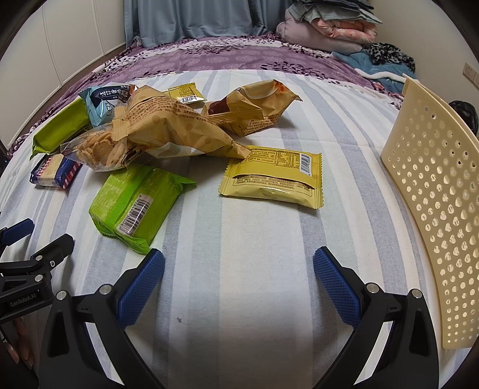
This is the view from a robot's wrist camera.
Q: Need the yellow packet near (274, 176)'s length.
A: 7.6 cm
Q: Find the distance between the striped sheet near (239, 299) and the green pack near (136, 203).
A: 8.7 cm
